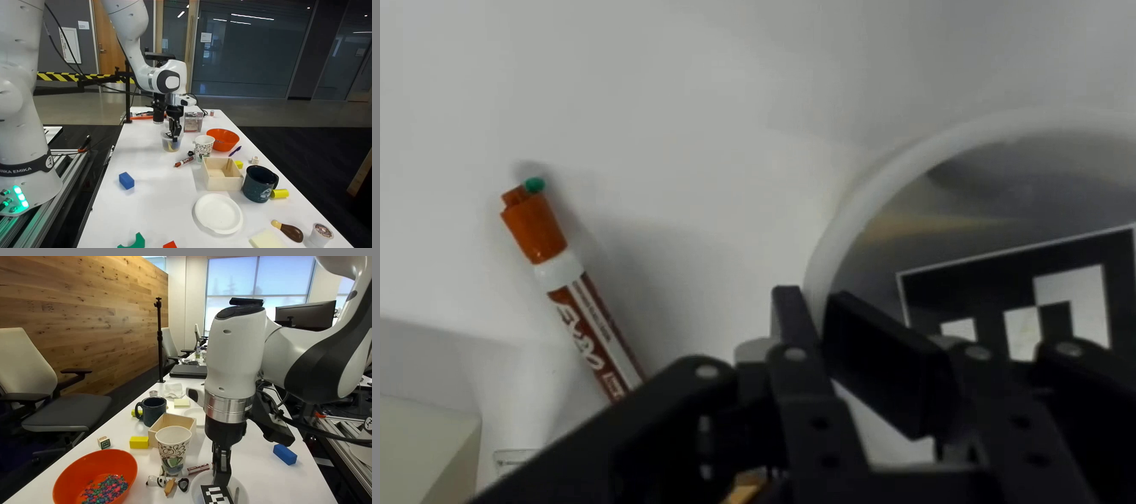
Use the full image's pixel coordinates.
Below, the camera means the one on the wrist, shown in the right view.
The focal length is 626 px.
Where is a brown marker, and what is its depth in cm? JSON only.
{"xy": [593, 332], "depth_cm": 24.6}
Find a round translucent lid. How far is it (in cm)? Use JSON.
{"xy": [1074, 117], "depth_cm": 21.9}
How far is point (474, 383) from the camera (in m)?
0.278
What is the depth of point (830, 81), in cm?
22.1
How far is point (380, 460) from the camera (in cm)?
24.7
